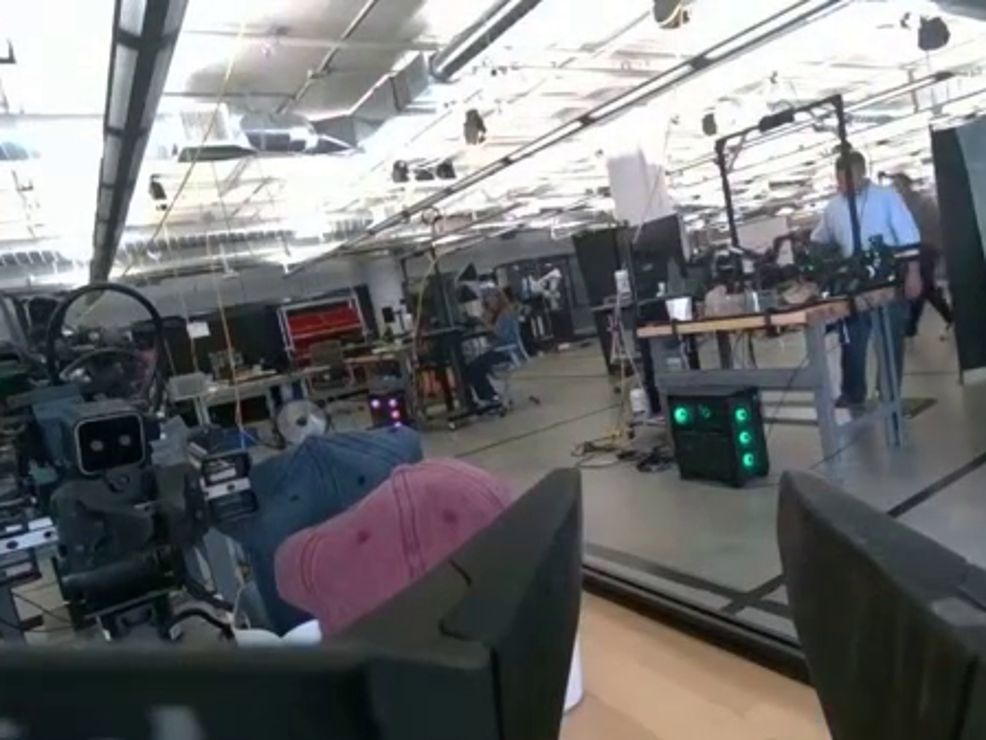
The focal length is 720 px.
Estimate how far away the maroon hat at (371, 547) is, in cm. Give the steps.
True span ≈ 17.1 cm
Endpoints: (289, 600), (487, 474)
Span in pixels = sqrt((487 - 289)^2 + (600 - 474)^2) = 235 px
Distance from the camera = focal length * true span / span in pixels = 720 * 17.1 / 235 = 52.4 cm
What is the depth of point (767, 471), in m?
3.65
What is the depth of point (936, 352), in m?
4.72
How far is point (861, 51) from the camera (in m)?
4.46
